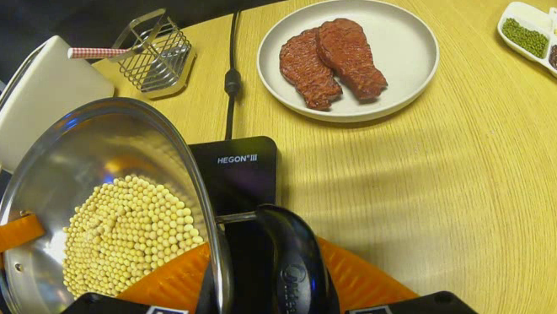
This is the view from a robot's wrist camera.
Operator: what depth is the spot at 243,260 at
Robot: From where the picture was taken, the spot at 243,260 is about 15.7 centimetres away.
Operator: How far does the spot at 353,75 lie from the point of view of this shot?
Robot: Measured from the camera, the spot at 353,75 is 24.8 centimetres away.
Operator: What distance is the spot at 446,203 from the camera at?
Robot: Seen from the camera, the spot at 446,203 lies at a depth of 19.2 centimetres.
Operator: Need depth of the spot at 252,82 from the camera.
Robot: Along the camera's viewing axis, the spot at 252,82 is 31.8 centimetres out.
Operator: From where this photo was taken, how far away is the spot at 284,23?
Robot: The z-distance from the camera to the spot at 284,23 is 31.3 centimetres.
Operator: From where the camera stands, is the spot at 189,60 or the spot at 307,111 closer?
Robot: In the depth comparison of the spot at 189,60 and the spot at 307,111, the closer one is the spot at 307,111.
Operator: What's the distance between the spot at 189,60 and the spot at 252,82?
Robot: The estimated distance from the spot at 252,82 to the spot at 189,60 is 11.5 centimetres.
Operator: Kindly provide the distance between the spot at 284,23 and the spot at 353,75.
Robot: Between the spot at 284,23 and the spot at 353,75, the distance is 14.1 centimetres.
